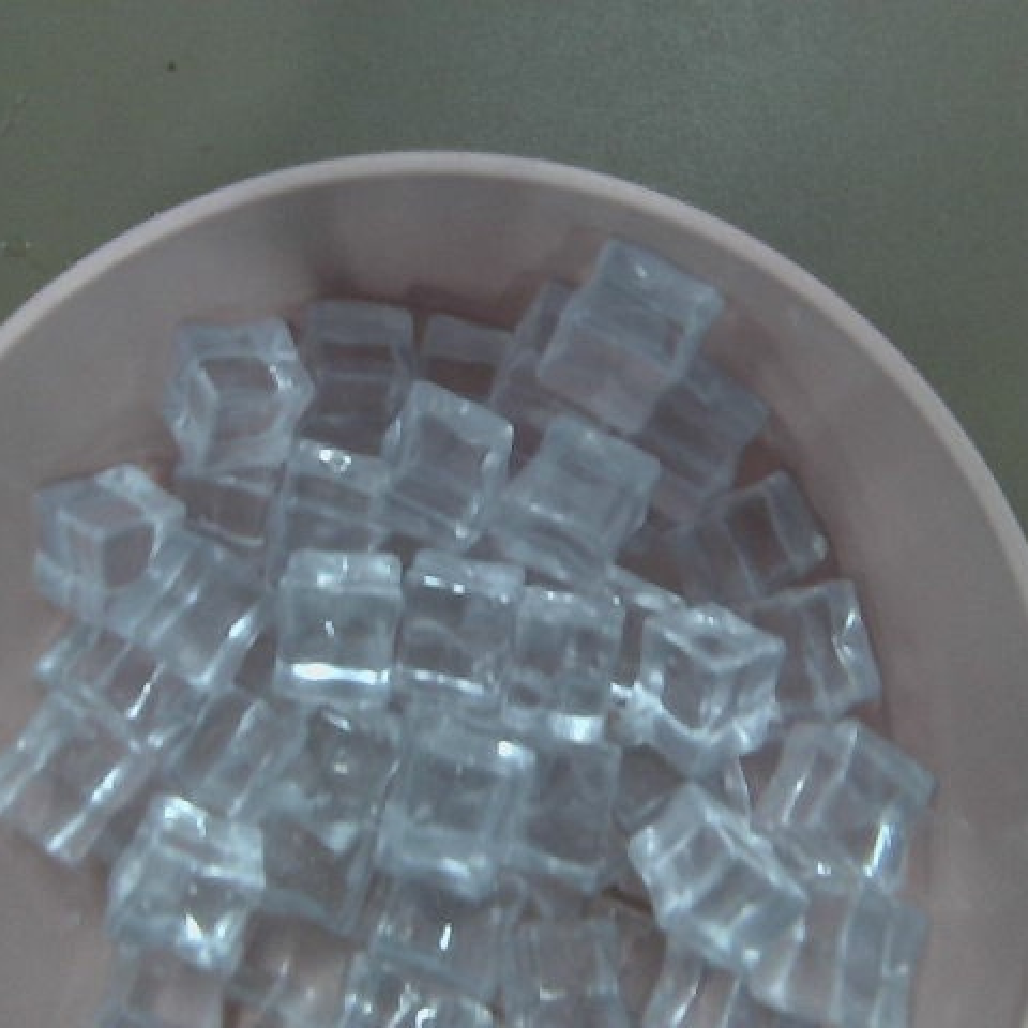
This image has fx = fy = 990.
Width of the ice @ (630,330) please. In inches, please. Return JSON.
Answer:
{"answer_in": 0.9}
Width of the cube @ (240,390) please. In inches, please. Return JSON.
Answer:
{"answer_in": 1.1}
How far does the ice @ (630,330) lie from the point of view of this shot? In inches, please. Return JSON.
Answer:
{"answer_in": 6.8}
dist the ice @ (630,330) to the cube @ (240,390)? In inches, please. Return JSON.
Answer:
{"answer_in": 3.0}
